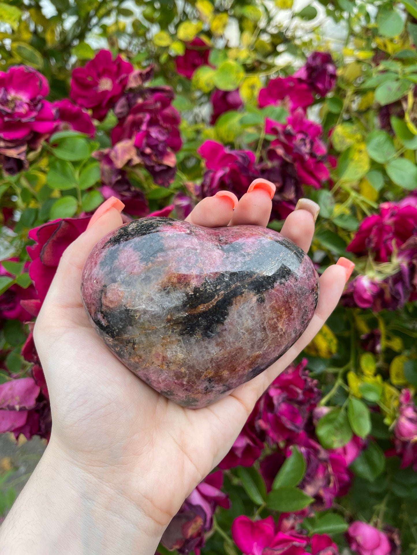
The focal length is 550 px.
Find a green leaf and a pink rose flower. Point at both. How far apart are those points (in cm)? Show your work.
Green leaf: pixel (288, 500), depth ~ 32.3 cm
Pink rose flower: pixel (287, 404), depth ~ 33.1 cm
Gap across the image ~ 5.4 cm
Depth gap = 33.1 - 32.3 = 0.8 cm
Distance = sqrt(gap across the image**2 + depth gap**2) = sqrt(5.4**2 + 0.8**2) = 5.5 cm
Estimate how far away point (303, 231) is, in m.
0.332
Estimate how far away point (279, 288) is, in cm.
28.9
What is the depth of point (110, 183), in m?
0.335
